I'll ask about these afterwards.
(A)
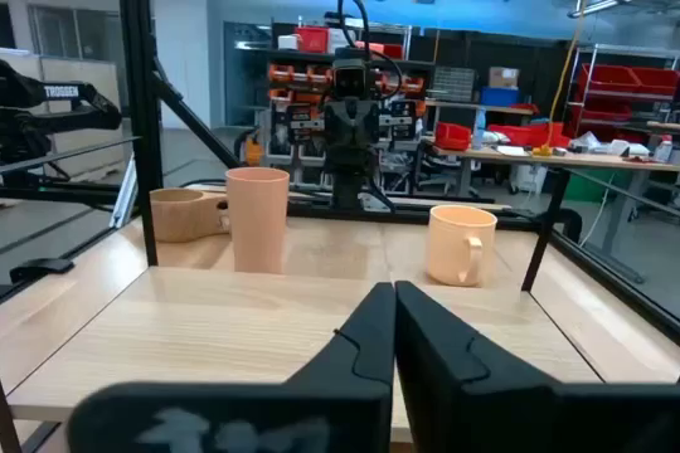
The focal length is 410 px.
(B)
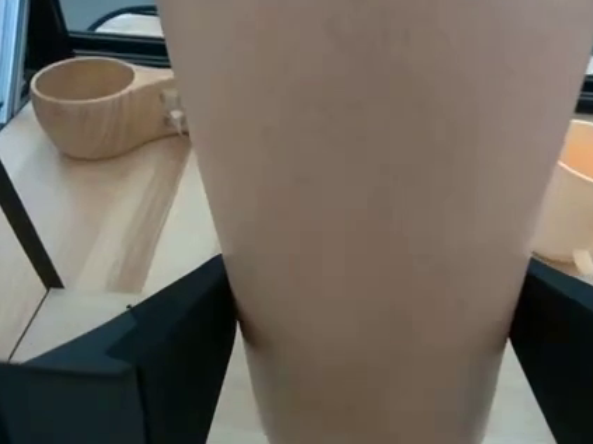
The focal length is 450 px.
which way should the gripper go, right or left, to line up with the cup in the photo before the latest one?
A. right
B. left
A
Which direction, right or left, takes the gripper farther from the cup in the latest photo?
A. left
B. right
A
